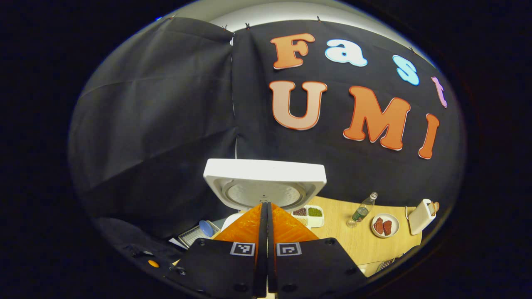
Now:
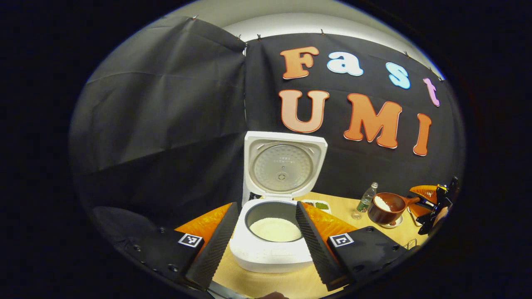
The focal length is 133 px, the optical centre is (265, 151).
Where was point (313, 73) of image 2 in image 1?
[308, 62]
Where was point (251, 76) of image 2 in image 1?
[239, 66]
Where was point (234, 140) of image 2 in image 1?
[221, 139]
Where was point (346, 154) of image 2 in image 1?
[345, 154]
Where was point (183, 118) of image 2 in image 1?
[159, 123]
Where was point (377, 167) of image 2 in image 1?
[379, 170]
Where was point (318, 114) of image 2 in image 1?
[315, 109]
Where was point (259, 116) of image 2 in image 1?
[248, 111]
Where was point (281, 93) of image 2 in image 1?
[271, 84]
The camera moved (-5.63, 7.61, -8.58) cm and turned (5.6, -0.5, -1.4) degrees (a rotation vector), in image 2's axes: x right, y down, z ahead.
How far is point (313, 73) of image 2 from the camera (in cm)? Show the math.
In image 1: (308, 62)
Lens distortion: too large to triangulate
Depth ≈ 69.0 cm
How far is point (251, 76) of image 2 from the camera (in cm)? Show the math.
In image 1: (239, 66)
Lens distortion: too large to triangulate
Depth ≈ 94.8 cm
